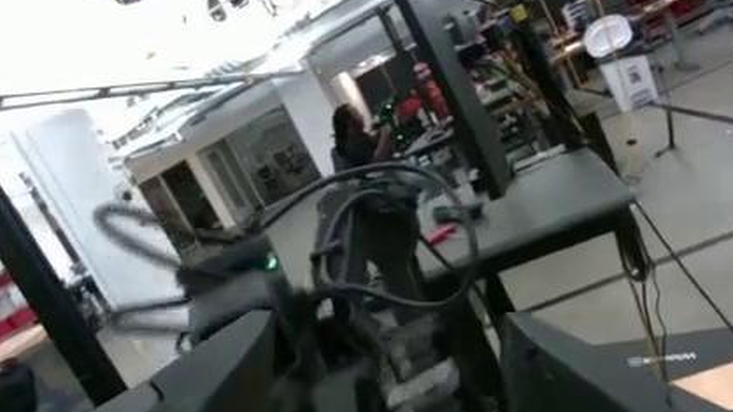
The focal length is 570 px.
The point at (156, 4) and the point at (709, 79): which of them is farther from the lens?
The point at (709, 79).
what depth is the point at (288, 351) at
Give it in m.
Around 0.28 metres.
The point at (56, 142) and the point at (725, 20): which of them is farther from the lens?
The point at (725, 20).
